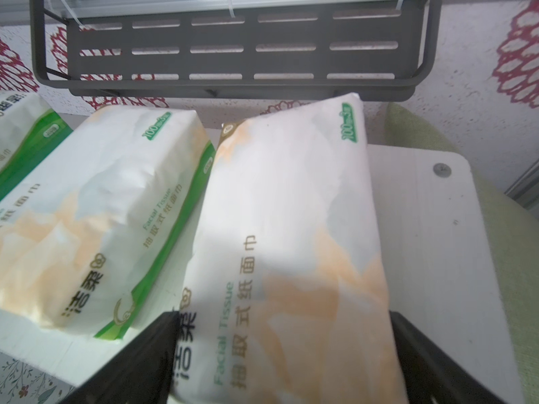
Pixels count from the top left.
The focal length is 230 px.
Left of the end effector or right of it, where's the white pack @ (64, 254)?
In the photo, the white pack @ (64, 254) is found to the left of the gripper.
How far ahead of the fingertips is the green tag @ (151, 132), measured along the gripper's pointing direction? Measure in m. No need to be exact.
In the gripper's forward direction, the gap from the tips to the green tag @ (151, 132) measures 0.08 meters.
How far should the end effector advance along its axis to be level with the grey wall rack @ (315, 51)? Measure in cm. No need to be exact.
Along the tool axis, the grey wall rack @ (315, 51) sits beyond the tool tip by 25 centimeters.
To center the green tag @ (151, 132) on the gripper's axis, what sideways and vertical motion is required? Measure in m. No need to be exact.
The alignment correction needed for the green tag @ (151, 132) in the gripper's own frame is 0.08 meters to the left and 0.06 meters up.
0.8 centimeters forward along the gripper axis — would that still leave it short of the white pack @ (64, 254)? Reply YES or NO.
YES
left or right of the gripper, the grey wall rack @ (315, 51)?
With the gripper as reference, the grey wall rack @ (315, 51) sits to the right.
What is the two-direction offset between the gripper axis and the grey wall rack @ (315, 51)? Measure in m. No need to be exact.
Aligning the claw with the grey wall rack @ (315, 51) in gripper coordinates takes 0.04 meters to the right and 0.11 meters up.
